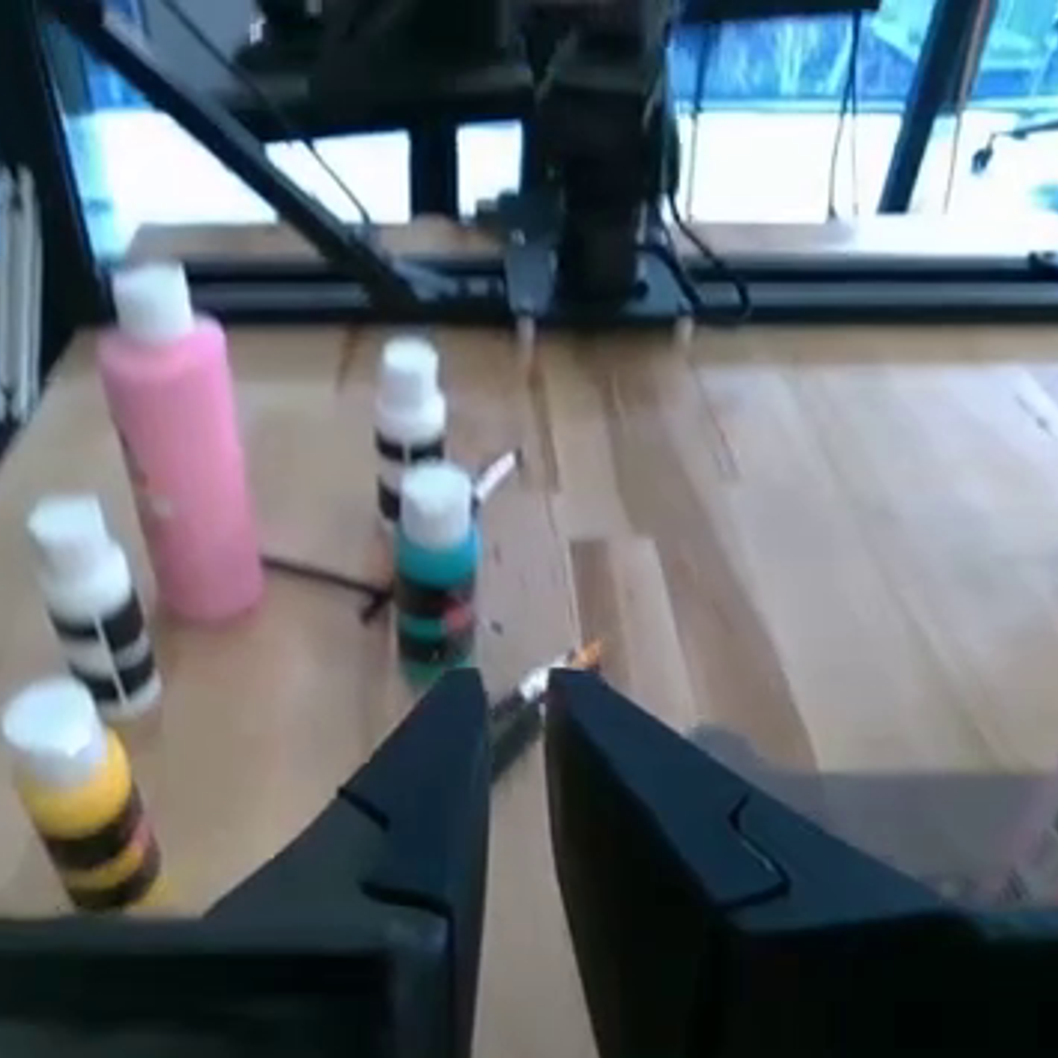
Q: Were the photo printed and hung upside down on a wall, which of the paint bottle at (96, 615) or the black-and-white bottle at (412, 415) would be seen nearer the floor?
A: the black-and-white bottle
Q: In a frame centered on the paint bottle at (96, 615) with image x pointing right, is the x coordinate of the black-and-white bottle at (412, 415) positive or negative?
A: positive
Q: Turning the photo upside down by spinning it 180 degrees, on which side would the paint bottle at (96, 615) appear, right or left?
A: right
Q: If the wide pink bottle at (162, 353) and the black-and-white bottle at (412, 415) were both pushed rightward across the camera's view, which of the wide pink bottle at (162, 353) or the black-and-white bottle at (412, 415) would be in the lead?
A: the black-and-white bottle
